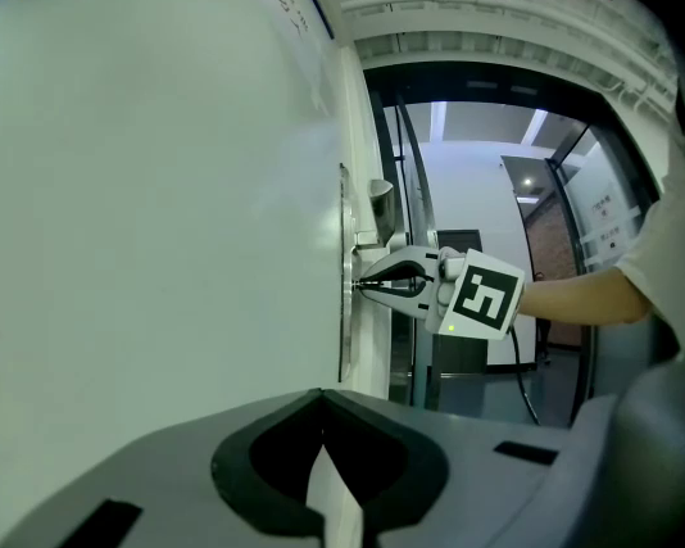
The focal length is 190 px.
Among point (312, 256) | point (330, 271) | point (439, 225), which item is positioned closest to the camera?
point (312, 256)

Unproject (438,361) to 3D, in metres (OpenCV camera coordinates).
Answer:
(0.322, 0.282, 0.579)

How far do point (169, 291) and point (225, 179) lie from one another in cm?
6.2

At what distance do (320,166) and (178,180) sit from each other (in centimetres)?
18.6

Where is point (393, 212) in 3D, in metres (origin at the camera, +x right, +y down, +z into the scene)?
(0.058, -0.070, 0.217)

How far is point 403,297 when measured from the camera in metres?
0.257

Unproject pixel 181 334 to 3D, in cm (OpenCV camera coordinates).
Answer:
(-6.3, 2.3, 5.8)

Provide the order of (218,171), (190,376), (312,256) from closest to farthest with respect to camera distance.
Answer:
(190,376) → (218,171) → (312,256)

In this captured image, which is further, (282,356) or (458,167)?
(458,167)

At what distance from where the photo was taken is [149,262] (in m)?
0.049

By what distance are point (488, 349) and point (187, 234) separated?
12.235 ft

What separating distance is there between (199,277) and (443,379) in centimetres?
341.5

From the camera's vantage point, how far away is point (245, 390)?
0.086 metres

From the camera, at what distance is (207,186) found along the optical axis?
73 millimetres

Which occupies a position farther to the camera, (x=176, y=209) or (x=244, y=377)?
(x=244, y=377)

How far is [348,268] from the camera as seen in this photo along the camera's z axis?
27.1cm

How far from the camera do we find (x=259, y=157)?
0.361 feet

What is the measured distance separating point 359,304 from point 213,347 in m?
0.263

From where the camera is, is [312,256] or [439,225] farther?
[439,225]

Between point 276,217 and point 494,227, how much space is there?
407.4 cm

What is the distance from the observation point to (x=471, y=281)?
0.186 metres

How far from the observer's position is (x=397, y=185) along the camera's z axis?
722 millimetres

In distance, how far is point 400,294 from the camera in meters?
0.261
